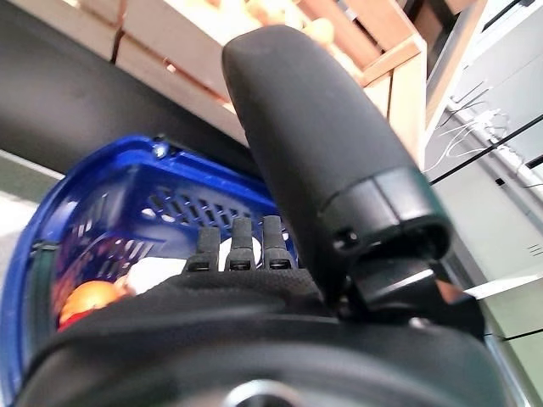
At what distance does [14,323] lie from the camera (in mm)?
143

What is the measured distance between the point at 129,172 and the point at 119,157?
23 millimetres

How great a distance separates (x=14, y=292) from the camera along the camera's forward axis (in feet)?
0.494

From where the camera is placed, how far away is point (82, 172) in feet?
0.729

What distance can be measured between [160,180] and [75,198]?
0.101m

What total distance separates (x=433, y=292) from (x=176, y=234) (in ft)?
1.271

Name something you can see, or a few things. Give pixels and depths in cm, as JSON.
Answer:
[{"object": "basket", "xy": [109, 203], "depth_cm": 30.6}]

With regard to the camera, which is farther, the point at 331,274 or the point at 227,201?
the point at 227,201

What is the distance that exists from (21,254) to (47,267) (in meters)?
0.016

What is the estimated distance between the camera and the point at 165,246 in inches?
16.21

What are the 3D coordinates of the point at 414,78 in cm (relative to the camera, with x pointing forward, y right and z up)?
(45.6, 25.8, 21.3)

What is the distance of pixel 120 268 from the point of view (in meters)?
0.407

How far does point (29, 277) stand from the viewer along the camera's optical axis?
160mm

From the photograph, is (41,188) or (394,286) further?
(41,188)

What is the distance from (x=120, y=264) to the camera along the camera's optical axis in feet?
1.323

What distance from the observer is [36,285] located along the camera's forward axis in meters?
0.160

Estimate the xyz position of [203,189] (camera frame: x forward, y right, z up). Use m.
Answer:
(0.330, -0.082, 0.013)

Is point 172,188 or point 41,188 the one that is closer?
point 172,188
